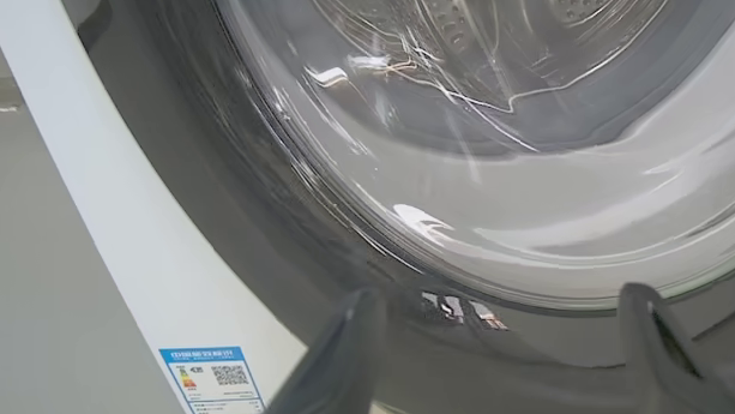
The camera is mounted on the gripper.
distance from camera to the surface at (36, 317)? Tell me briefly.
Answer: The camera is 784 millimetres from the surface at (36, 317).
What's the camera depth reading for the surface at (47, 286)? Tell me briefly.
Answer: I'd estimate 829 millimetres.
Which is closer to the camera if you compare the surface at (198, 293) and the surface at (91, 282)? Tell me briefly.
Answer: That would be the surface at (198, 293).
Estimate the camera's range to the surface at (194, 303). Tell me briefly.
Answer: Maybe 489 millimetres.
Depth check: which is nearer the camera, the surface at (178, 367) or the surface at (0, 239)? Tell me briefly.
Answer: Pretty sure it's the surface at (178, 367).
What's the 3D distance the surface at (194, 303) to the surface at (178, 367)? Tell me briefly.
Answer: Around 85 millimetres, point to point.
